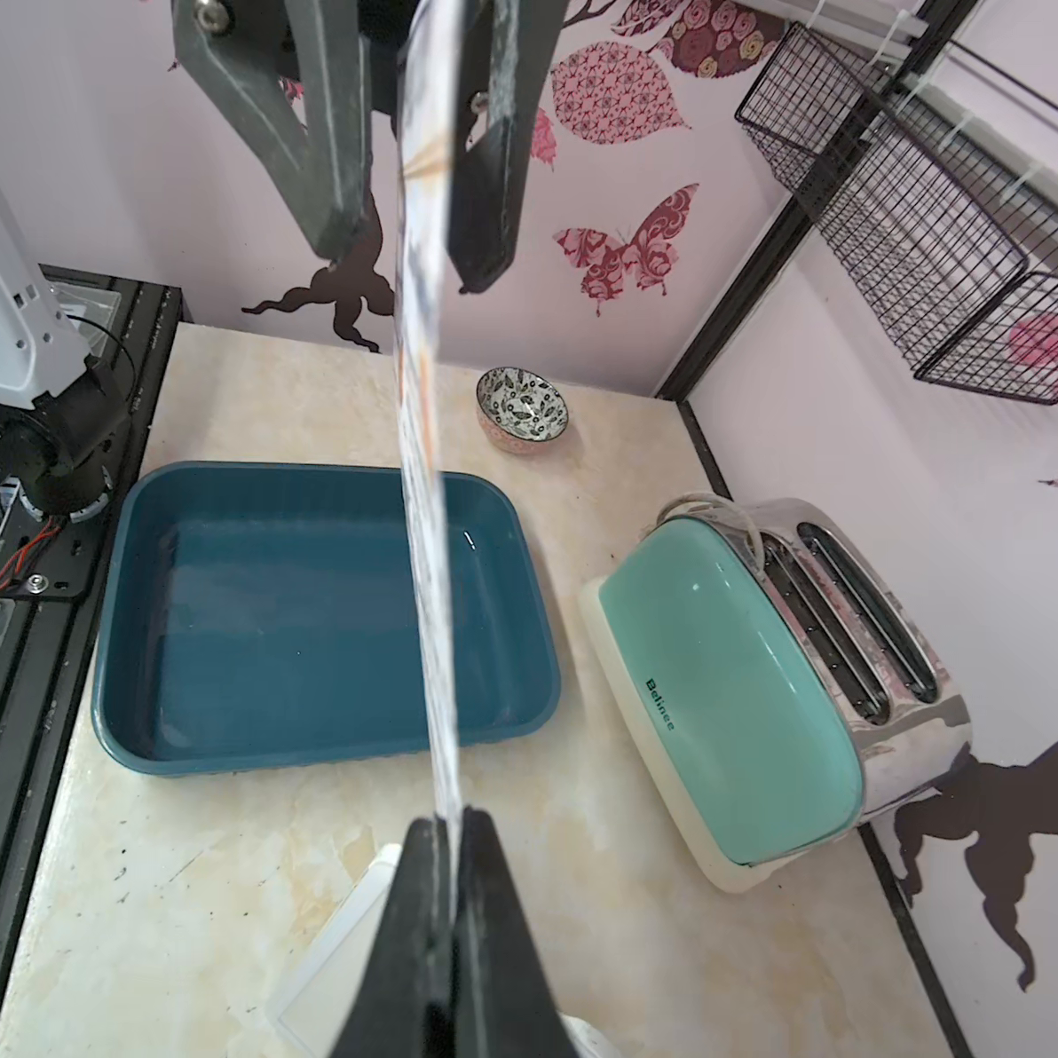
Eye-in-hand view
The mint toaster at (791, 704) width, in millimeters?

around 239 mm

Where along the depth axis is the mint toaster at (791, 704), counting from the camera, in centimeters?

around 42.4 cm

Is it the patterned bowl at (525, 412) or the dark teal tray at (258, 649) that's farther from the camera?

the patterned bowl

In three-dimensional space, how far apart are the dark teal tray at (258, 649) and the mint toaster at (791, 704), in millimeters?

around 421 mm

